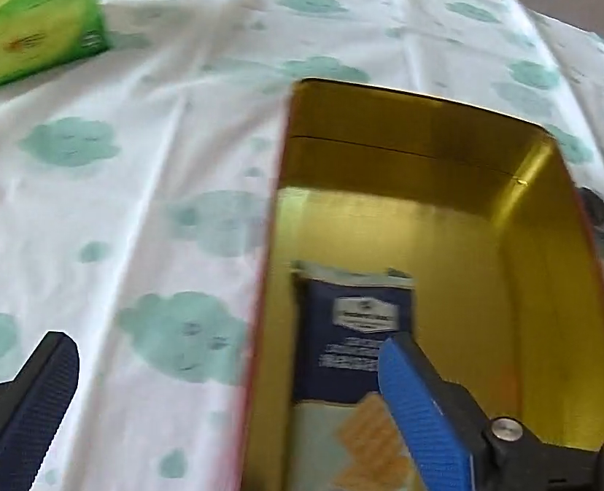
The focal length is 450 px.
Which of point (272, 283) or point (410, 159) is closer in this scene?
point (272, 283)

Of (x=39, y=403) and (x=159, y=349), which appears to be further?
(x=159, y=349)

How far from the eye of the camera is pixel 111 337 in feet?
0.662

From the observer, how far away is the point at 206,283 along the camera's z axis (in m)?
0.226

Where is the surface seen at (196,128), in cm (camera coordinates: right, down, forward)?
(-6.8, -7.6, 28.1)

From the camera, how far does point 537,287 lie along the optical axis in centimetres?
25.4

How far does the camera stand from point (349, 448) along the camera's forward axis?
174mm

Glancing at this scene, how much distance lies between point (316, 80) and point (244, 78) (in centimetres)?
9.1

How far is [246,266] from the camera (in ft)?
0.771

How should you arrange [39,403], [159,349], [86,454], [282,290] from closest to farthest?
[39,403]
[86,454]
[159,349]
[282,290]

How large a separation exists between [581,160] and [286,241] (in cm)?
27.7

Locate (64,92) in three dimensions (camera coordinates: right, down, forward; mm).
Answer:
(-174, -114, 286)

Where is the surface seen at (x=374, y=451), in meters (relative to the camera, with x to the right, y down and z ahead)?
(0.033, 0.086, 0.174)

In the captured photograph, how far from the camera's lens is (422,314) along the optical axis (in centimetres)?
23.4

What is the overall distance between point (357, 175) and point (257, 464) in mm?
180

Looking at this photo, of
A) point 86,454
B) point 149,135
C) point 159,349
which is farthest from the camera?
point 149,135

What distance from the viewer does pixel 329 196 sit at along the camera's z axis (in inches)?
10.48

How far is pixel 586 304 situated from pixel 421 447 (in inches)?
6.98

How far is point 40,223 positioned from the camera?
8.97 inches

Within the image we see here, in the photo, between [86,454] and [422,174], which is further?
[422,174]

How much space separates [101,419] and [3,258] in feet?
0.363

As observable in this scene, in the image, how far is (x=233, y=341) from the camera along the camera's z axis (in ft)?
0.694
